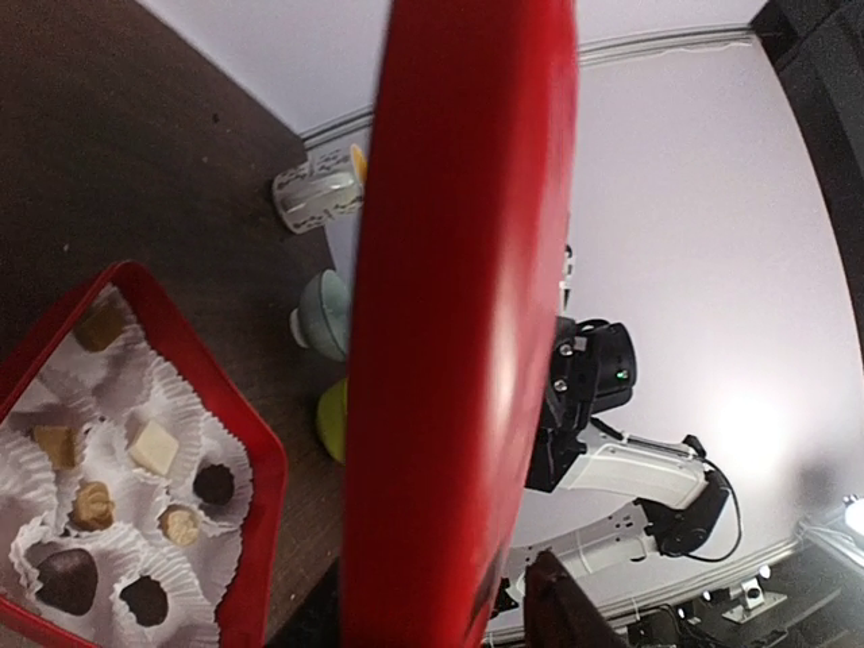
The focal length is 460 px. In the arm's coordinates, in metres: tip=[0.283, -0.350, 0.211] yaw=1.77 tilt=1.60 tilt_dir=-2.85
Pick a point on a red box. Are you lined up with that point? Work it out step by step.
Red box: pixel (240, 613)
Where the gripper would land if it went straight down: (18, 599)
Error right in the picture ≈ 0.096 m
Error up in the picture ≈ 0.083 m (measured parallel to the ground, though from here the point appears below the landing spot)
Picture right, in the arm's axes = (cos(yaw), sin(yaw)) = (cos(1.77), sin(1.77)) = (-0.198, 0.980)
Picture up, in the arm's axes = (-sin(yaw), cos(yaw)) = (-0.980, -0.198)
Move = error right * picture right + error up * picture up = 0.096 * (-0.198, 0.980) + 0.083 * (-0.980, -0.198) = (-0.100, 0.078) m
New position = tip + move = (0.283, -0.350) + (-0.100, 0.078) = (0.183, -0.272) m
Length of the move = sqrt((-0.100)^2 + 0.078^2) = 0.127 m
Lined up (within 0.02 m)? 0.127 >= 0.02, so no
